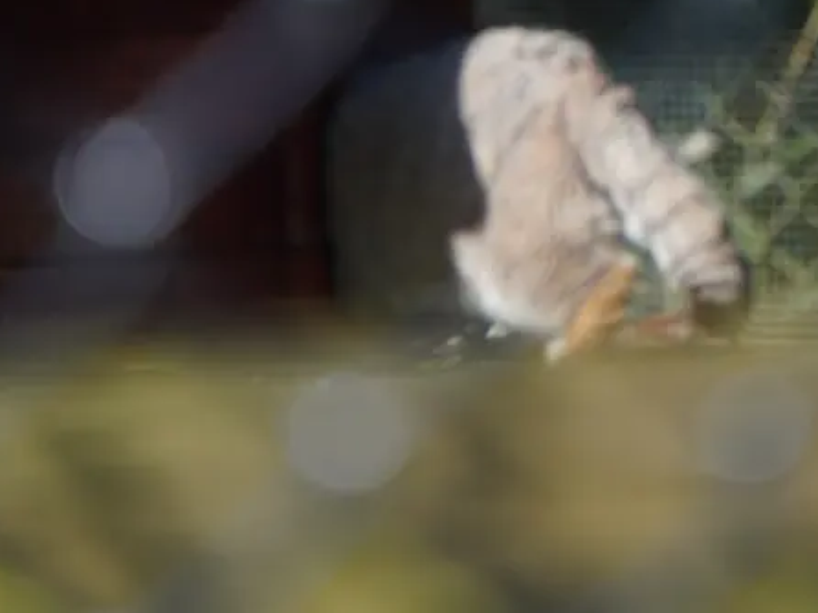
Ignore everything else; how wide is the blurred animal at pixel [582, 200]? (Unit: centimetres) Leave out the unit.
23

